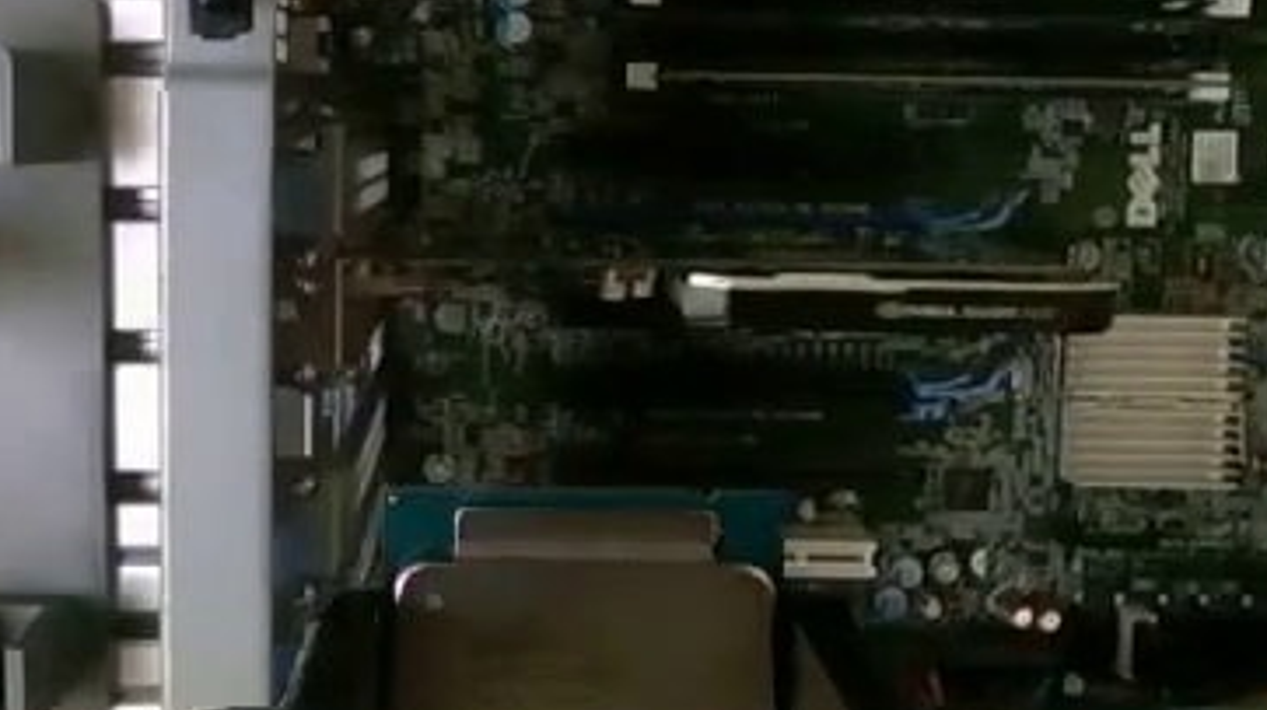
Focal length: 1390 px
Can you tell whether the finned silver heatsink at (1156, 403) is broader than 2.3 cm? -> Yep
